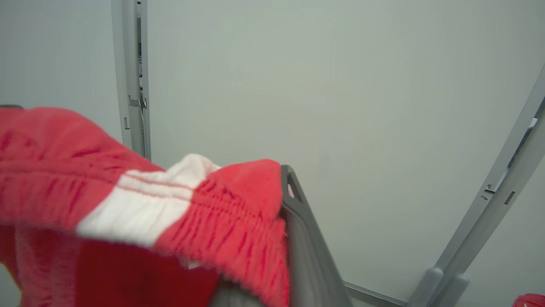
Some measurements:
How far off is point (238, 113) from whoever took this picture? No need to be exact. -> 24 inches
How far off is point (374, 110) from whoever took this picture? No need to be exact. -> 19 inches
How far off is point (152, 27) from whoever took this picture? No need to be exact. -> 23 inches
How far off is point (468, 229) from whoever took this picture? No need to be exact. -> 20 inches
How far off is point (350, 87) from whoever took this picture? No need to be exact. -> 19 inches
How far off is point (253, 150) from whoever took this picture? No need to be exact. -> 24 inches
